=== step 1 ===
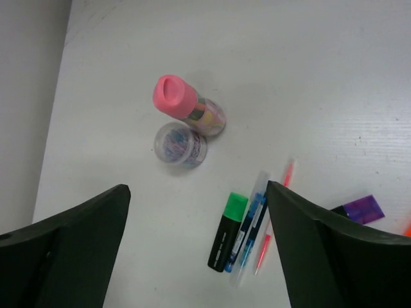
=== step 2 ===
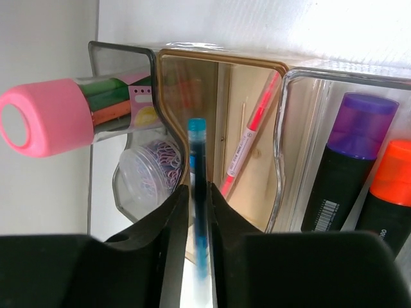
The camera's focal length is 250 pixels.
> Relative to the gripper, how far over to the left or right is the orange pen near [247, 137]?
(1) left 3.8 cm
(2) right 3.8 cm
2
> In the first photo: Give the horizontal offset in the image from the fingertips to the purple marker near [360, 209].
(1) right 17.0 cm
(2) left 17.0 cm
1
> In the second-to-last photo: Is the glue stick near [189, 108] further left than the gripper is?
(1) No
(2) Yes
2
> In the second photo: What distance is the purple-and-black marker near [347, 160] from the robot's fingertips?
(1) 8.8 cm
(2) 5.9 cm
1
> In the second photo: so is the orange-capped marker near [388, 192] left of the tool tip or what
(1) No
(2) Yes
1
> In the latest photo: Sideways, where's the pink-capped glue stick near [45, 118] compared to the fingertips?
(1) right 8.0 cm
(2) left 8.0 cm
2
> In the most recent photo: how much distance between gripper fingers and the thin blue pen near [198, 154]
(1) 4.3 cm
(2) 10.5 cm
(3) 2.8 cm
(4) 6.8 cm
3
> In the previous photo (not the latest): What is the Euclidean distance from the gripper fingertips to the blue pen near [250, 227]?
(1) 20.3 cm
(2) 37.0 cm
1
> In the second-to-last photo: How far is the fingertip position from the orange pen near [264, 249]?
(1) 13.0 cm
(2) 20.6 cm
2
